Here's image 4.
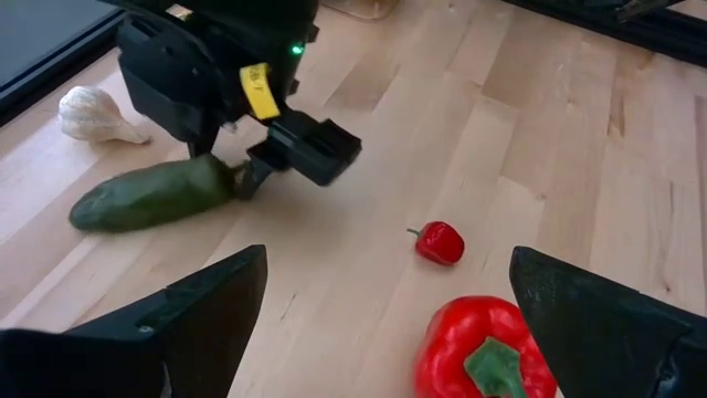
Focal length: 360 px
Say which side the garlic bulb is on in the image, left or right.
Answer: left
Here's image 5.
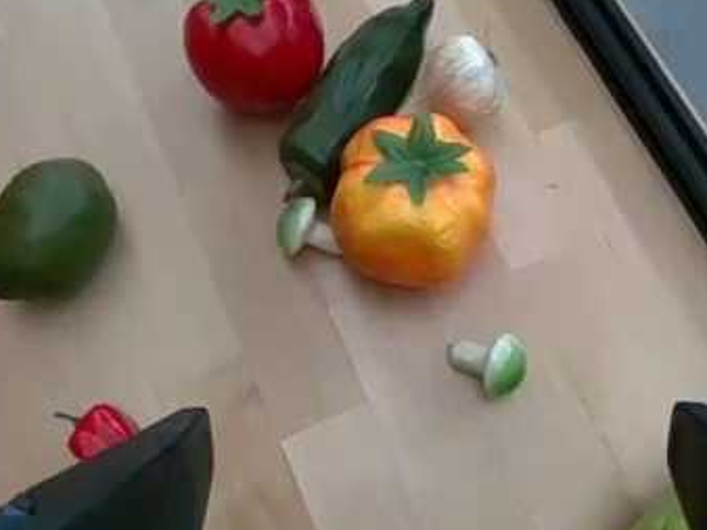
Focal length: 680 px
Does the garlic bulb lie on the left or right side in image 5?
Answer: right
